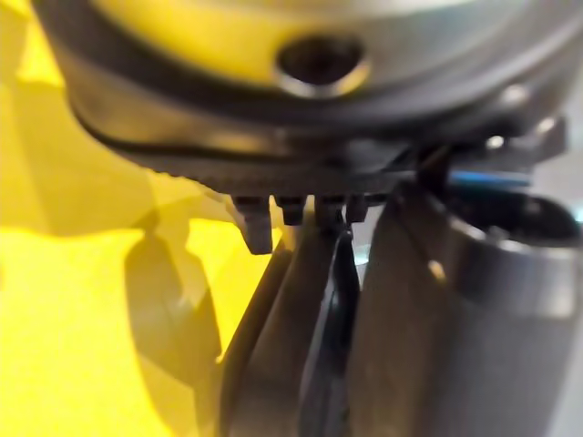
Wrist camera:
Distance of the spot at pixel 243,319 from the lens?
14.5 centimeters.
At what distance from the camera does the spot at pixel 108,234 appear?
9.7 centimeters.
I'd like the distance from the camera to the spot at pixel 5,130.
7.6 centimeters.
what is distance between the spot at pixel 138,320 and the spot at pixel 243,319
5.5 centimeters.
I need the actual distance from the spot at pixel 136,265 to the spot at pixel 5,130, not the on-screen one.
5.5 centimeters.
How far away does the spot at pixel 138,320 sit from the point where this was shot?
10.0 centimeters.
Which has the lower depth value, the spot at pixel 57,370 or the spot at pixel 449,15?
The spot at pixel 449,15.
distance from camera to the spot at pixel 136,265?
10.3 centimeters.
